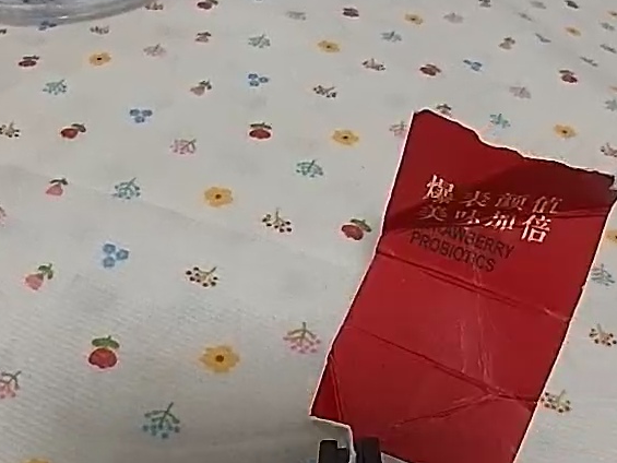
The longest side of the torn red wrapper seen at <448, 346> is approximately 0.07 meters.
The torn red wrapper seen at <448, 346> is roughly 0.05 meters across.
